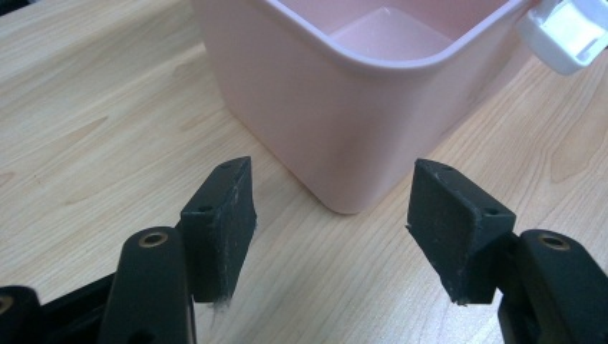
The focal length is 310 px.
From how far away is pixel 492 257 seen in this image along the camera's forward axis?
2.94 inches

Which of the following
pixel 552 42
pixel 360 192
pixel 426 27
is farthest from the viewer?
pixel 426 27

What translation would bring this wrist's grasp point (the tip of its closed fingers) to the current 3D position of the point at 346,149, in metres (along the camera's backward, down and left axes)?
(-0.030, -0.018, -0.010)

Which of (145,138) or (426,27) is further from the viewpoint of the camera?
(426,27)

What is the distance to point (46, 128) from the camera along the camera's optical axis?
0.789 feet

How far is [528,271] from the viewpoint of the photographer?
0.206ft

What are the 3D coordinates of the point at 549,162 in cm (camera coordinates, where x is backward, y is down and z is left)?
(-22.5, -0.7, -17.9)

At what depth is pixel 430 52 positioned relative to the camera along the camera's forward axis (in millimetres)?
285

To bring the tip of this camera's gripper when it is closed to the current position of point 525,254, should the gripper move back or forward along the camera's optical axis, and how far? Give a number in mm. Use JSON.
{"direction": "back", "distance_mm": 48}

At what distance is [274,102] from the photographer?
0.546 ft

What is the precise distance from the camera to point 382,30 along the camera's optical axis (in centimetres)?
30.0

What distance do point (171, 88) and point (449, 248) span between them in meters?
0.252

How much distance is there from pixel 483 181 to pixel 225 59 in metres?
0.190

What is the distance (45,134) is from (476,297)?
0.297 m

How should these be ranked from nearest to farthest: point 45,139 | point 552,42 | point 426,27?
point 552,42 < point 45,139 < point 426,27

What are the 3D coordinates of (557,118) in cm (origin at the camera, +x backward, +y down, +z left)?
(-24.6, -4.3, -20.2)

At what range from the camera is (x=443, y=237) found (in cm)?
8.6

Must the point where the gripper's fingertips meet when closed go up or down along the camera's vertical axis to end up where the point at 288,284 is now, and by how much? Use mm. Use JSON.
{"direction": "down", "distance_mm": 58}

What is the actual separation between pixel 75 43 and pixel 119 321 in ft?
1.116

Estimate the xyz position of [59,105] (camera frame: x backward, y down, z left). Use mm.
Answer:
(-253, -55, 201)

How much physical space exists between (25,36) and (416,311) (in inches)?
16.15

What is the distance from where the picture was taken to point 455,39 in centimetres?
29.2

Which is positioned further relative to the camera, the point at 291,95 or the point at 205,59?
the point at 205,59

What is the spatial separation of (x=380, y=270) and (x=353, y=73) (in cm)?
13.0

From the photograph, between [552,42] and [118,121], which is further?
[118,121]

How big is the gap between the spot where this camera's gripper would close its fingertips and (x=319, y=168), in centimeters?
6.1

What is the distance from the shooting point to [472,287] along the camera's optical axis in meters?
0.078
